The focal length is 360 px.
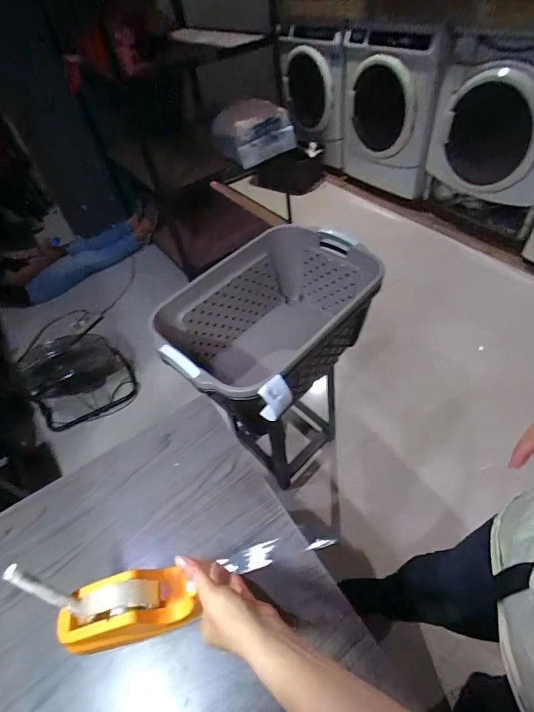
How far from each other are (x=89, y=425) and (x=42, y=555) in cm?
124.2

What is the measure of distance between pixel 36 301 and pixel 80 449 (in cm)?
114.8

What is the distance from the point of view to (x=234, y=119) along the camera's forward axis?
1797 millimetres

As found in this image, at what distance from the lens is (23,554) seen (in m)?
0.565

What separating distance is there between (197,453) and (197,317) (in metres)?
0.437

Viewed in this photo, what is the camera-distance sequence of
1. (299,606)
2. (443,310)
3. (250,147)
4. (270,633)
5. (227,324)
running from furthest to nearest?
(443,310) → (250,147) → (227,324) → (299,606) → (270,633)

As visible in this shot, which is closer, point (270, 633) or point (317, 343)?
point (270, 633)

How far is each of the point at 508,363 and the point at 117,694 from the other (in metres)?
1.799

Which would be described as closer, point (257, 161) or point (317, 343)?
point (317, 343)

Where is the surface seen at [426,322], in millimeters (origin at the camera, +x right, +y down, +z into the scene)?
(815, -173, 1844)

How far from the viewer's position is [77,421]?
5.474 feet

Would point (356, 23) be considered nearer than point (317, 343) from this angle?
No

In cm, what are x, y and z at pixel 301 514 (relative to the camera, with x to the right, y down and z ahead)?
(12.7, 58.5, 132.8)

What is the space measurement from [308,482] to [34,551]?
0.988 meters

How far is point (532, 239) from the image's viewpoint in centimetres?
179.3

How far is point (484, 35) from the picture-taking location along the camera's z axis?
1341 mm

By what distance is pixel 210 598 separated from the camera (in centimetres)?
38.7

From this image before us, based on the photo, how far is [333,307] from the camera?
114.2 cm

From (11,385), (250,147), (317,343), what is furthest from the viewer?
(250,147)

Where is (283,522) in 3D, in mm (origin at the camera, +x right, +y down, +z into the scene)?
(25, 258, 557)

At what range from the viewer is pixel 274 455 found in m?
1.395

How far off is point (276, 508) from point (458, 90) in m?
2.148

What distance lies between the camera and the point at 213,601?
384 mm
